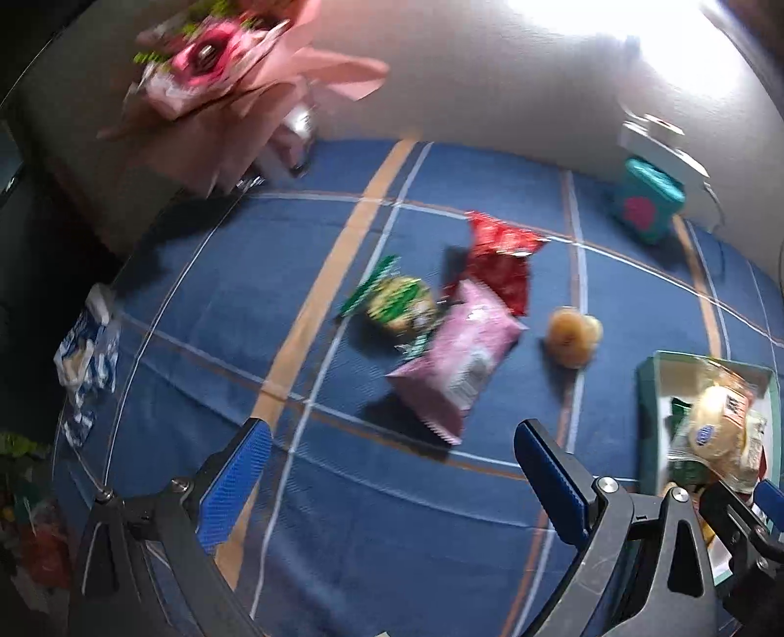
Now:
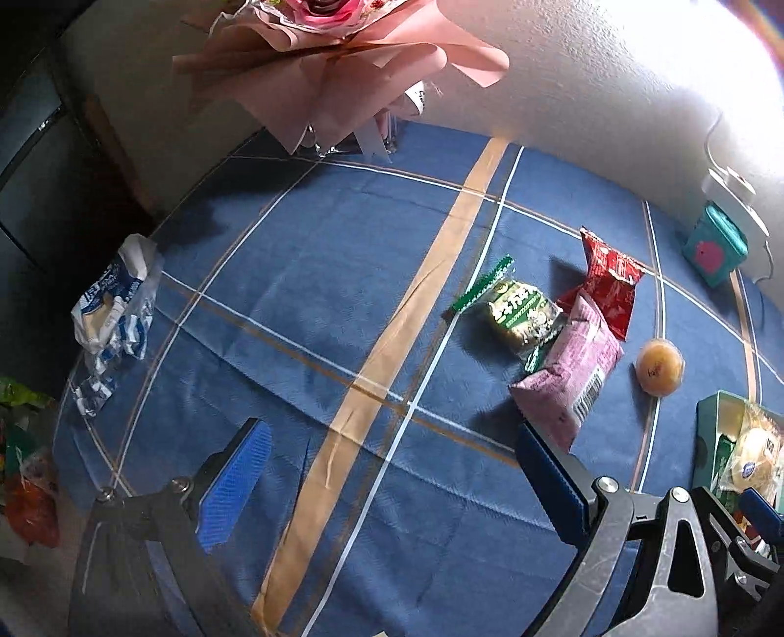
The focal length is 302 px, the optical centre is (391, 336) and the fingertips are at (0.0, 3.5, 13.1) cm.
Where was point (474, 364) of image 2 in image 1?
[363, 360]
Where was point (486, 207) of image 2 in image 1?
[383, 211]
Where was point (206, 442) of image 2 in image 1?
[165, 452]
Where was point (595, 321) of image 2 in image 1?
[476, 301]
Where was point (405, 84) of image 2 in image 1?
[278, 119]
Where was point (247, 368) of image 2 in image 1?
[186, 387]
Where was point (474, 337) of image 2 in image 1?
[362, 335]
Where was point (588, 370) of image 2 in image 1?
[464, 350]
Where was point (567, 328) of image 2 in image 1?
[448, 313]
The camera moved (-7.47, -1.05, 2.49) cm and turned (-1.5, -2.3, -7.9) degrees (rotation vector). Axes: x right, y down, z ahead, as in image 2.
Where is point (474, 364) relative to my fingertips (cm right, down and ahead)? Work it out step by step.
In image 1: (363, 360)
Lens distortion: small
With the camera's turn undone = (363, 360) rotated by (1.5, 2.3, 7.9) degrees = (373, 349)
Parallax in x = 373 - 474 = -101 px
Pixels from centre = 373 - 391 = -18 px
Depth = (focal length * move right - pixels from centre * move ahead) / parallax = (302 * (-7.47) - (-18) * 2.49) / (-101) = (-2255.94 - (-44.82)) / (-101) = -2211.12 / (-101) = 21.9 cm
Right of the camera: about 6.2 cm
Down from the camera: about 2.1 cm
Offset = (right, down, depth) - fingertips = (6.2, 2.1, 21.9) - (0.0, 3.5, 13.1) = (6.2, -1.4, 8.8) cm
If I closed now, would that point be between the fingertips? no
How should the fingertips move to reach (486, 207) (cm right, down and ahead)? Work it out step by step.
In image 1: (383, 211)
Lens distortion: too large to triangulate
Depth by eye: about 27.8 cm
Right of the camera: about 9.8 cm
Down from the camera: about -13.2 cm
Offset = (right, down, depth) - fingertips = (9.8, -13.2, 27.8) - (0.0, 3.5, 13.1) = (9.8, -16.7, 14.7) cm
If I closed now, would that point be between the fingertips? no
